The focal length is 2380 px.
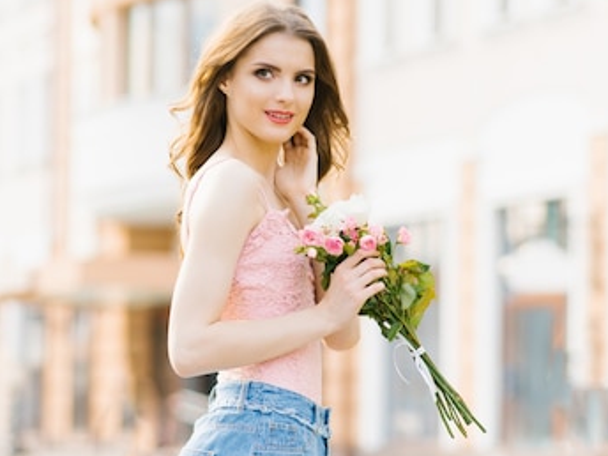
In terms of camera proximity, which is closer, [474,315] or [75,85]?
[474,315]

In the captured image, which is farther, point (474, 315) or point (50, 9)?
point (50, 9)

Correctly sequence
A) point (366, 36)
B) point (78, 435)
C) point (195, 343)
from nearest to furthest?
point (195, 343)
point (366, 36)
point (78, 435)

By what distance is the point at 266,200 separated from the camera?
404 centimetres

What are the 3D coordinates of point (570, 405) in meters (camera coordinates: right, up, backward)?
(2.78, -1.86, -24.99)

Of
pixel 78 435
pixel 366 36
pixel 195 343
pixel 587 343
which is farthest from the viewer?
pixel 78 435

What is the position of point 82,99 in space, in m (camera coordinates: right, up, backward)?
(-3.59, 2.07, -38.54)

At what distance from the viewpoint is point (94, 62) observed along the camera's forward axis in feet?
124

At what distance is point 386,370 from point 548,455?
4.23 meters

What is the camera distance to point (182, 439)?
31.5 metres

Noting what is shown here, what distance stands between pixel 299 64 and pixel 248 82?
0.09 metres

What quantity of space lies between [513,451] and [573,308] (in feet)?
6.50

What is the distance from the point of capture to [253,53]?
405 cm

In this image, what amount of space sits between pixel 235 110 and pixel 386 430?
2524 cm

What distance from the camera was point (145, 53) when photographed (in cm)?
3298

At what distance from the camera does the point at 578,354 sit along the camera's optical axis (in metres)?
24.8

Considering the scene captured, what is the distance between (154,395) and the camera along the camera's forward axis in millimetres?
29625

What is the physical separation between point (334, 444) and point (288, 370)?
81.8 ft

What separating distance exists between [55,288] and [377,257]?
28076 millimetres

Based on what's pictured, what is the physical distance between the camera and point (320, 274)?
13.3ft

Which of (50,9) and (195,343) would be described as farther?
(50,9)

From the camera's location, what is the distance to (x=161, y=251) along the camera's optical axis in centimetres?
3621

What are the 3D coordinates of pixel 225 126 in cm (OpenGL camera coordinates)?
(-14, 18, -419)
